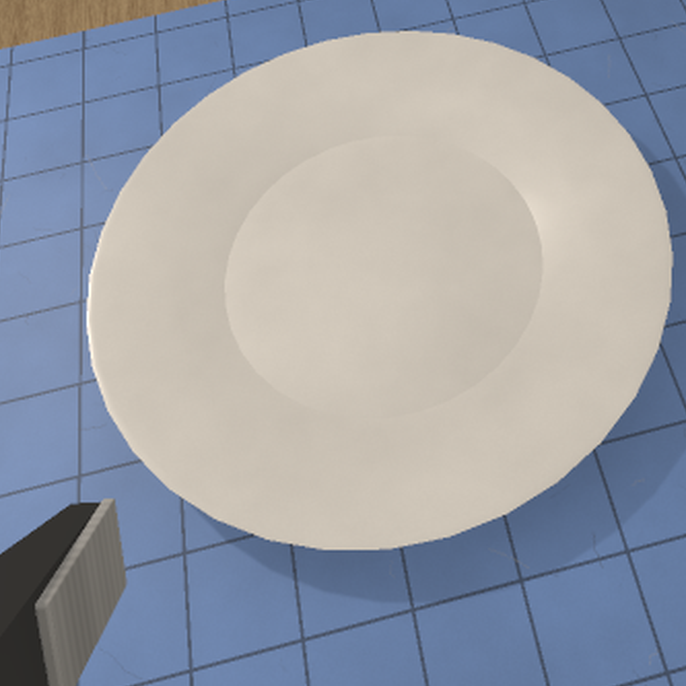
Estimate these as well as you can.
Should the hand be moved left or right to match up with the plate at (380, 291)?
Left.
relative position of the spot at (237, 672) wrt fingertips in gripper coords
Left: 6 cm, down: 11 cm, forward: 9 cm.
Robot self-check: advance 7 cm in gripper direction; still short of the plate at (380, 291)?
Yes.
